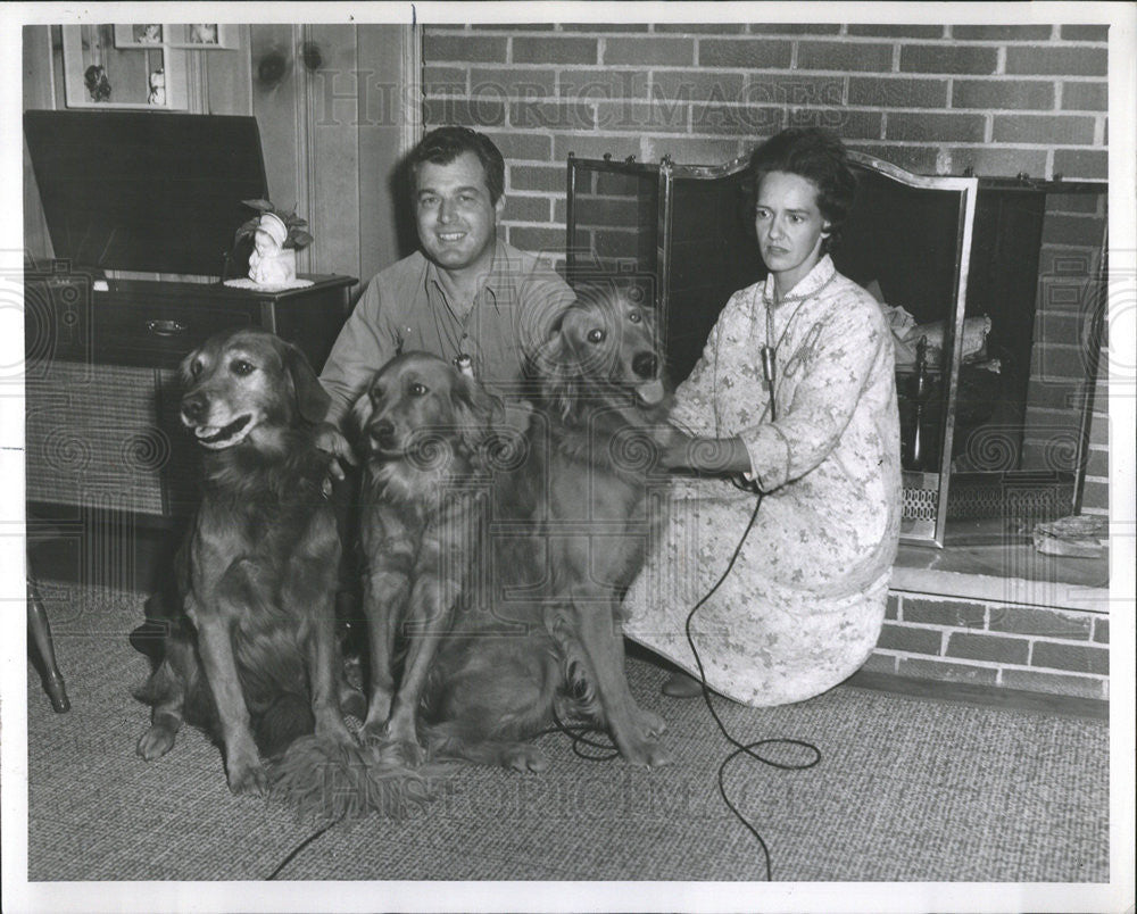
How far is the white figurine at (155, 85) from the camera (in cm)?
262.9
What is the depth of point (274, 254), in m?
2.605
